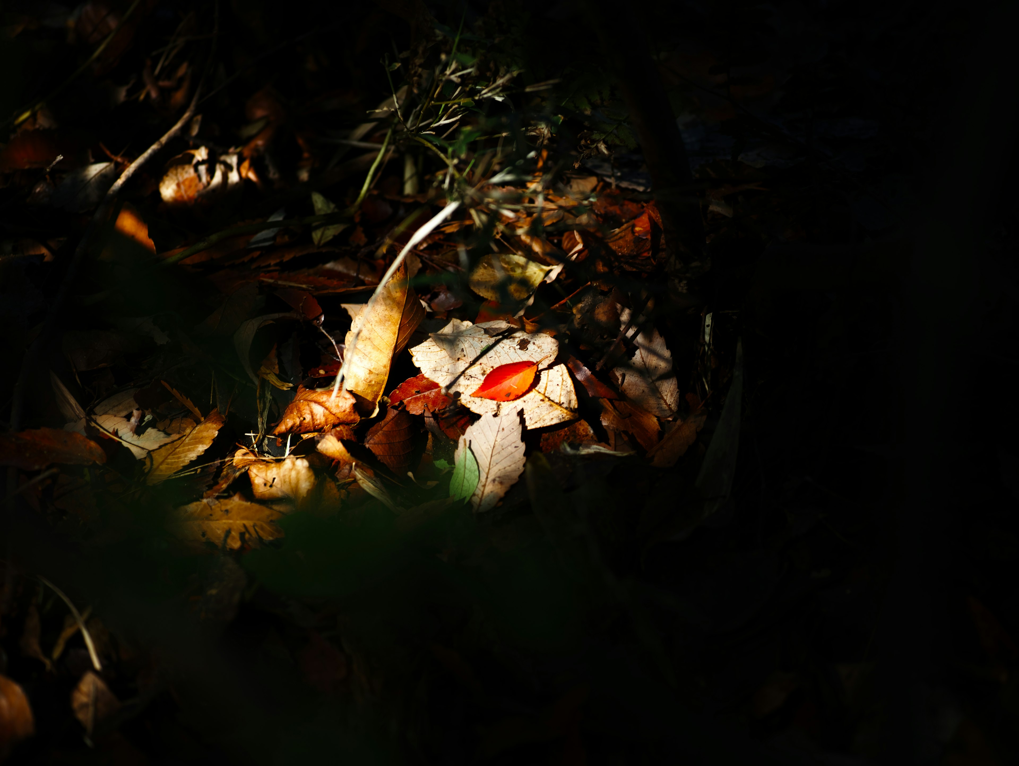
[INFO] the orange-brown leaf @ (317, 411) range from camera: 45 centimetres.
[INFO] point (714, 527) camera depth: 37 centimetres.
[INFO] d(the small orange leaf @ (508, 381), the dried leaf fragment @ (381, 337)): 9 centimetres.
[INFO] lens-to-dried leaf fragment @ (381, 337) distance: 47 centimetres.
